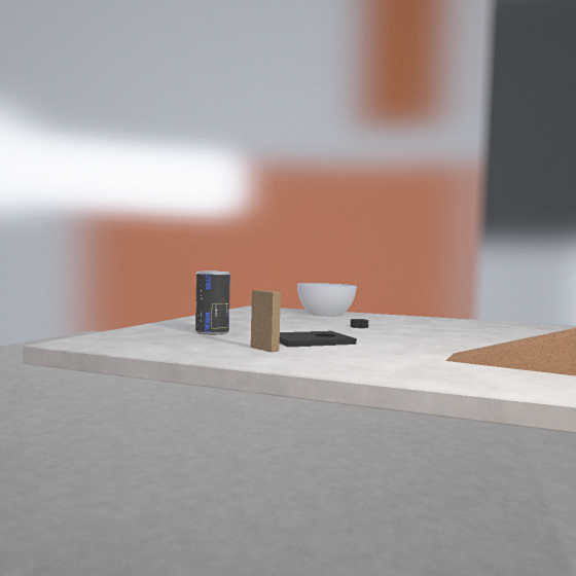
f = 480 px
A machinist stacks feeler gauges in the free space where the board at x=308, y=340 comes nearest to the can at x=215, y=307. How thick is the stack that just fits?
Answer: around 91 millimetres
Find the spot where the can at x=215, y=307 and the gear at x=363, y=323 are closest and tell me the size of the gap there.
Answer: around 294 millimetres
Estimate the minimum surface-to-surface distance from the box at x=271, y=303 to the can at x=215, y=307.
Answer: around 141 millimetres
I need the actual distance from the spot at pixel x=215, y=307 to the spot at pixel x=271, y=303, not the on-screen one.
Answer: around 195 millimetres
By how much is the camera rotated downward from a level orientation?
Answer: around 3 deg
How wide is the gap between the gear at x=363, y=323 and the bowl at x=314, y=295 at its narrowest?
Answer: around 169 millimetres
